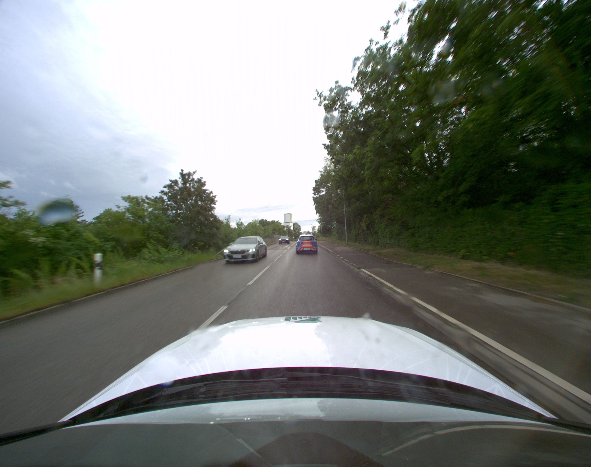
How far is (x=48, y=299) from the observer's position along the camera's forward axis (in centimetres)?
503

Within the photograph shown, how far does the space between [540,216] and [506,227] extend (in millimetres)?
1040

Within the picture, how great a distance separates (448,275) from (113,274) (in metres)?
11.5

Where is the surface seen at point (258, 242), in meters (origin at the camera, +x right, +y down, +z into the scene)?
(-2.94, 0.71, 15.71)

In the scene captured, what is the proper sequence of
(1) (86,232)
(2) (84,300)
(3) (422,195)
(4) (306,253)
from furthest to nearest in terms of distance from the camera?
(4) (306,253) > (3) (422,195) > (1) (86,232) > (2) (84,300)

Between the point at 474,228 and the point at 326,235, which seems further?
the point at 326,235

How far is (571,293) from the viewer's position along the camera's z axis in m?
4.13

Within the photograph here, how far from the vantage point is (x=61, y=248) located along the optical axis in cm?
1124

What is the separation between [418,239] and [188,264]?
12.2 meters

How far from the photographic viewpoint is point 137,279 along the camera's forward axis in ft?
24.6

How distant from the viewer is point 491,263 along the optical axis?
24.7ft

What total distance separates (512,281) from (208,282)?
8.44m

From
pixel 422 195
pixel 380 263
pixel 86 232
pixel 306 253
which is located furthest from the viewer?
pixel 306 253

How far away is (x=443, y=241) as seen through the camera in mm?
10132

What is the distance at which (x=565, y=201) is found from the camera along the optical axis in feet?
18.3

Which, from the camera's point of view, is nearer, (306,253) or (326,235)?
(306,253)

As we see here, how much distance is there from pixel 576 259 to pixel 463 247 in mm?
3746

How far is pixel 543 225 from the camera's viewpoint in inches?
234

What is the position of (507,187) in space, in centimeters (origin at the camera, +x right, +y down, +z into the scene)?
(842, -180, 894)

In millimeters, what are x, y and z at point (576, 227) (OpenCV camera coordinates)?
(6542, -112, 5229)

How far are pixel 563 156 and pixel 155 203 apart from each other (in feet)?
60.8

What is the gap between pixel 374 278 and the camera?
6980 millimetres
